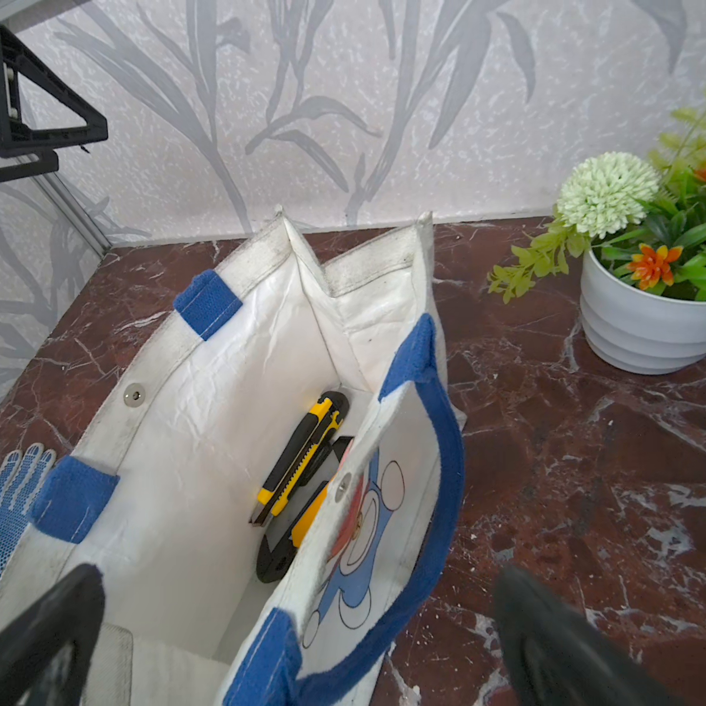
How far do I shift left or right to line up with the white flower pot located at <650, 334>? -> From here, 286 mm to the right.
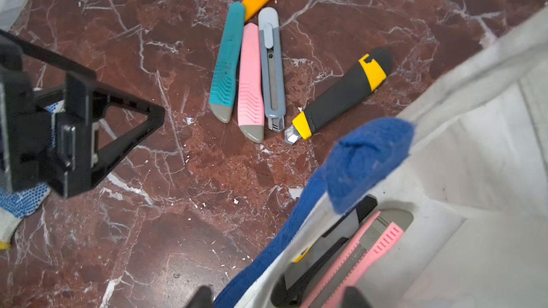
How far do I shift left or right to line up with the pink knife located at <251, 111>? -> From here, 33 mm to the left.
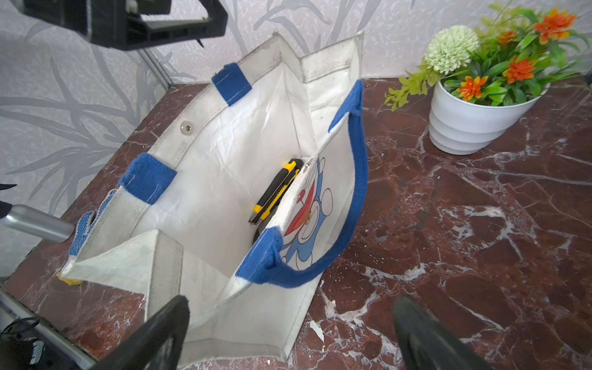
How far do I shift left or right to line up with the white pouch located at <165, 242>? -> From here, 94 mm to the left.
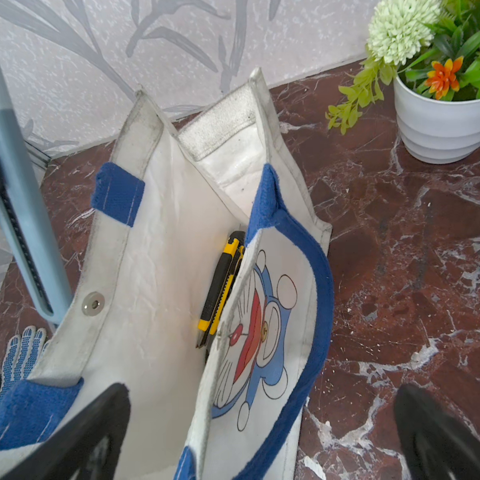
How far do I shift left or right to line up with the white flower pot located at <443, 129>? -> From here, 192 mm to the right.
